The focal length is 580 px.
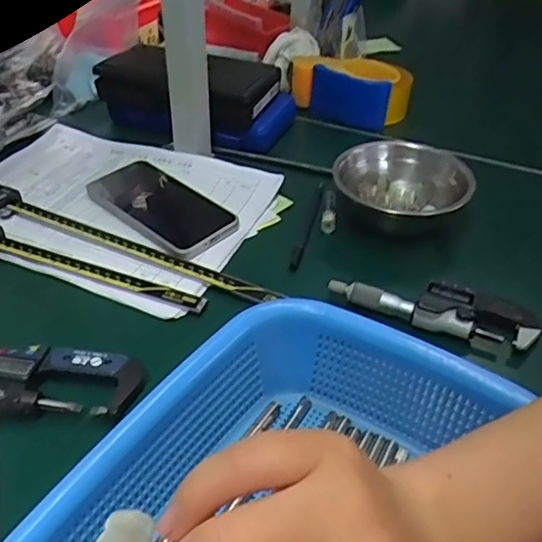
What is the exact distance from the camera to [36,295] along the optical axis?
1.553 ft

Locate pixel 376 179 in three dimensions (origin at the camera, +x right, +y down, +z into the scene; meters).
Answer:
(0.102, -0.088, 0.553)

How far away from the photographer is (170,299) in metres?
0.459

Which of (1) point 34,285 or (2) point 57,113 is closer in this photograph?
(1) point 34,285

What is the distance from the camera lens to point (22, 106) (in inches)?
24.51

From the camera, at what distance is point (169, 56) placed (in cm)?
54.3

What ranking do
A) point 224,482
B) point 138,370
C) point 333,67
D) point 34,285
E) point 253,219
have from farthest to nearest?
point 333,67, point 253,219, point 34,285, point 138,370, point 224,482

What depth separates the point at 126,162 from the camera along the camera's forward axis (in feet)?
1.982

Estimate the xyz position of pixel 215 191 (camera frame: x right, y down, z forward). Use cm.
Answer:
(-5.5, -7.8, 56.2)

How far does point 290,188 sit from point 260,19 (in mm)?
337

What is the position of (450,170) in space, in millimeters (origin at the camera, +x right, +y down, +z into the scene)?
(166, -93, 531)

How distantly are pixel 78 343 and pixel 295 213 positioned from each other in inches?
8.96

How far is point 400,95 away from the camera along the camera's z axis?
679mm

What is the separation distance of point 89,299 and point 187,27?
264 millimetres

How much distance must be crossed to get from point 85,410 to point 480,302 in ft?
0.975

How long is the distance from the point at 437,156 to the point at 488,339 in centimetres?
18.5

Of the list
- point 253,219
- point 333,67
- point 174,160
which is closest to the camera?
point 253,219

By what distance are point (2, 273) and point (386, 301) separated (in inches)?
12.63

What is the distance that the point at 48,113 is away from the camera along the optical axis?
2.229 ft

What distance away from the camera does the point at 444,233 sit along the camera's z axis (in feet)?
1.736

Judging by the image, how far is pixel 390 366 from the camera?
34.9 centimetres

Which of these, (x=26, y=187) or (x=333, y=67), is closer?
(x=26, y=187)

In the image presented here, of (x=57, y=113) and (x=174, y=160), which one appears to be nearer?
(x=174, y=160)
